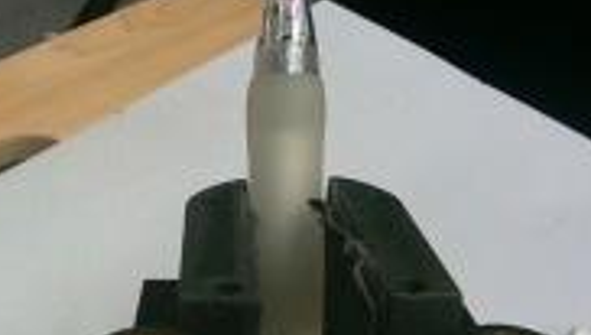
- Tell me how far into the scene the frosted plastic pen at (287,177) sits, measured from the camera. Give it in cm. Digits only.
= 9.5
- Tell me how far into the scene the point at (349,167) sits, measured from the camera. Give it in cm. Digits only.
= 38.3
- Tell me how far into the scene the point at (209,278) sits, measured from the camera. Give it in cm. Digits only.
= 8.0
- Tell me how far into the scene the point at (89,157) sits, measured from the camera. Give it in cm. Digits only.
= 34.6
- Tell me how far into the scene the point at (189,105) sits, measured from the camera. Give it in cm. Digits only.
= 39.4
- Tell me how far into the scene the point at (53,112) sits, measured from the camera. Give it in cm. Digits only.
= 39.5
